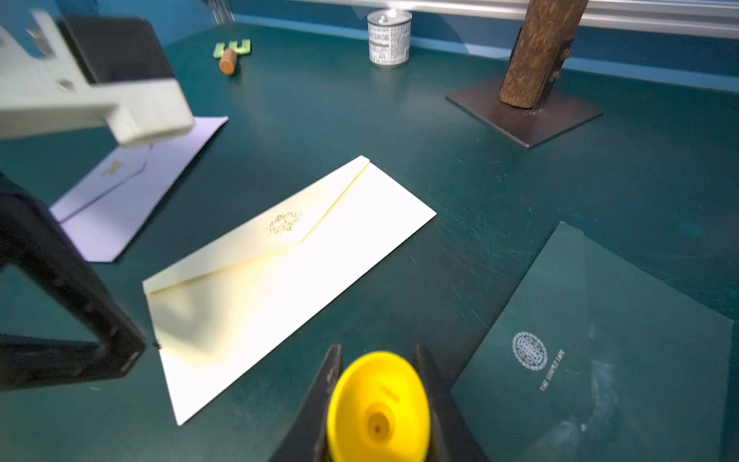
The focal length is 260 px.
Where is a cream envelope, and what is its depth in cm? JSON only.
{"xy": [237, 295], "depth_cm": 19.6}
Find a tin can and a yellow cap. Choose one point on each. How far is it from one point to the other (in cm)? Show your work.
Tin can: at (388, 23), depth ≈ 43.7 cm
Yellow cap: at (378, 424), depth ≈ 6.9 cm
Offset in the image plane ≈ 35.5 cm
Depth offset = 43.7 − 6.9 = 36.8 cm
Total distance = √(offset in the image plane² + depth offset²) = √(35.5² + 36.8²) = 51.1 cm
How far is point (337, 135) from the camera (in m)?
0.335
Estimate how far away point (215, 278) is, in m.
0.206
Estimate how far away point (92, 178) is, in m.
0.287
